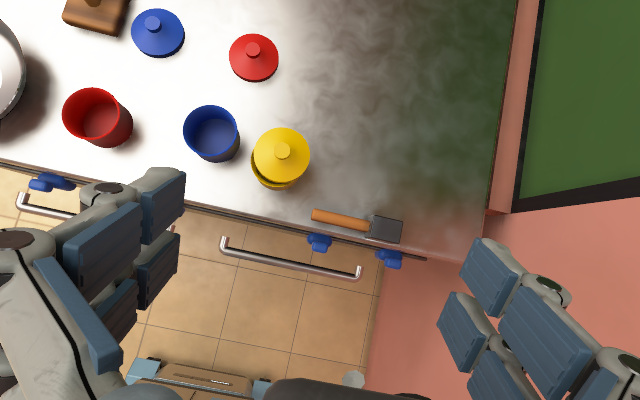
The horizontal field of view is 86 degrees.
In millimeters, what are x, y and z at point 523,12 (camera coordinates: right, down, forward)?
(478, -440, 804)

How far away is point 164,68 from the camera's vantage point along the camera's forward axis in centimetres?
66.9

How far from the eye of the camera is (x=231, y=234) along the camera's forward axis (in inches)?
57.89

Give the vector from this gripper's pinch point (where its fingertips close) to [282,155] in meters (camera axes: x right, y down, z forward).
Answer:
(-0.064, -0.098, 0.424)

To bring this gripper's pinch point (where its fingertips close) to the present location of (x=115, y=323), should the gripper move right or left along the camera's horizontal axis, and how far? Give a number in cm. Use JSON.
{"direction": "left", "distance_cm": 6.3}

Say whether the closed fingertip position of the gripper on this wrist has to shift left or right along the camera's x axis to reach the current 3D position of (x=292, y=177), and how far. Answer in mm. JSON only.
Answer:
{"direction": "left", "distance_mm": 49}

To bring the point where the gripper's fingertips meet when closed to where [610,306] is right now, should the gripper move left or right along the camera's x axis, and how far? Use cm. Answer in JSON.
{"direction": "right", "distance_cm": 40.1}

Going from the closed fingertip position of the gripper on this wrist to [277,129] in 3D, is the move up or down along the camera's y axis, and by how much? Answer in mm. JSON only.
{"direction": "up", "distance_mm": 147}

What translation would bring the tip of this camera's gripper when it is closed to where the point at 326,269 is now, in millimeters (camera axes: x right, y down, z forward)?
(16, 158, 743)

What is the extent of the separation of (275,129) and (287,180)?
93 millimetres

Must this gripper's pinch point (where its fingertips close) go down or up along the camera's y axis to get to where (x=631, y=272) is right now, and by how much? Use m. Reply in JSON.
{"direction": "down", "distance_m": 0.073}

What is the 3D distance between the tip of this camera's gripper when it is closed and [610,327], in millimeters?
530

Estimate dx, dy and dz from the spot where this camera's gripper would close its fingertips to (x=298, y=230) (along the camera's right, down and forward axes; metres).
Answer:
(-0.050, 0.047, 0.637)

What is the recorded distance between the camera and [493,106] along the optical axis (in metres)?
0.73

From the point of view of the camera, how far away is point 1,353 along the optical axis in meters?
0.08

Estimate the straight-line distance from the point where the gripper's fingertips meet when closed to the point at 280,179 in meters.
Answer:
0.45

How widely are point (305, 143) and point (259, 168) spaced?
0.09m

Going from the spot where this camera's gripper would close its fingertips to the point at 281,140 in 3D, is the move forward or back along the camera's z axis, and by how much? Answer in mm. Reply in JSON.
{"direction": "forward", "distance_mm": 441}

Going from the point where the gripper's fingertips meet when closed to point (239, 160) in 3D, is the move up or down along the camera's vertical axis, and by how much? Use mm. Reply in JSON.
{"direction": "up", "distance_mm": 100}

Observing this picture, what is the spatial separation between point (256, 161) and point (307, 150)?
9.1cm
